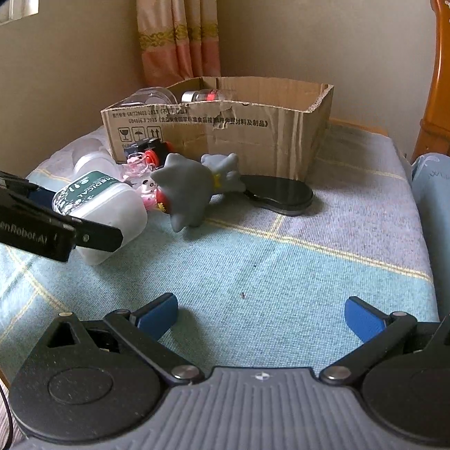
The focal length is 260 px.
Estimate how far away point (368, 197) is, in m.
0.243
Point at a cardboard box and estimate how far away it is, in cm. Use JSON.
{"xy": [273, 124], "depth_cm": 20.7}
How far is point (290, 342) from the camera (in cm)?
13.6
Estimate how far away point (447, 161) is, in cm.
56.4
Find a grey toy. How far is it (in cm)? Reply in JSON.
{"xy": [223, 168], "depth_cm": 20.3}
